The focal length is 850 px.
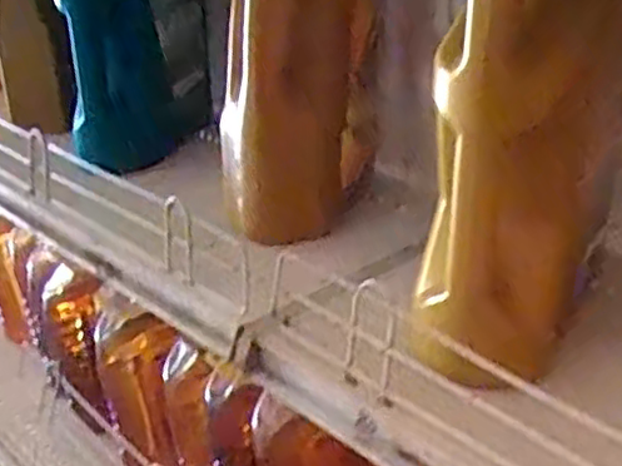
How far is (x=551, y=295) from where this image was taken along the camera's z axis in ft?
1.955

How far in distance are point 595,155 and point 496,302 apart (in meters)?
0.118

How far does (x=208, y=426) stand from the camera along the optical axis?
0.912 meters

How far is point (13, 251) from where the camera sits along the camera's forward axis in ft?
4.133

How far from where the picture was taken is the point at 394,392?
526 millimetres

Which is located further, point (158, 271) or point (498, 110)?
point (158, 271)

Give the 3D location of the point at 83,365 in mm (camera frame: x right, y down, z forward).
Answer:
(-285, 165, 1093)

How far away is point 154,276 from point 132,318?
306 millimetres

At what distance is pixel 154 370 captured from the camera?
3.227ft

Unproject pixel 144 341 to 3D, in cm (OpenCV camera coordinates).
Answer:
(-19.0, 12.3, 99.2)

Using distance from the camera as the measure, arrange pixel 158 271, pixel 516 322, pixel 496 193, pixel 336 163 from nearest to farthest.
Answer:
1. pixel 496 193
2. pixel 516 322
3. pixel 158 271
4. pixel 336 163

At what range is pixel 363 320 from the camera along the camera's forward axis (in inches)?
21.88

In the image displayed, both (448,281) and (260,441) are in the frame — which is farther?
(260,441)

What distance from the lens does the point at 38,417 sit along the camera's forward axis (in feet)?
3.692

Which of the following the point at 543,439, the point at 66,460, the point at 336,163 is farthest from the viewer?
the point at 66,460

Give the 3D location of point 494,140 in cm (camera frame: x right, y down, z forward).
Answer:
(10.7, -5.3, 48.9)

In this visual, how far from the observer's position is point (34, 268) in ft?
3.819

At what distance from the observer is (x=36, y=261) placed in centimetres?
114.7

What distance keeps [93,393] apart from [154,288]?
423 mm

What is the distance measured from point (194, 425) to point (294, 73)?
0.395m

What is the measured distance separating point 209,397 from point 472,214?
0.461 metres

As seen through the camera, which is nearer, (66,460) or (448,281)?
(448,281)

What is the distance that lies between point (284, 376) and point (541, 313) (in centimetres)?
18.7
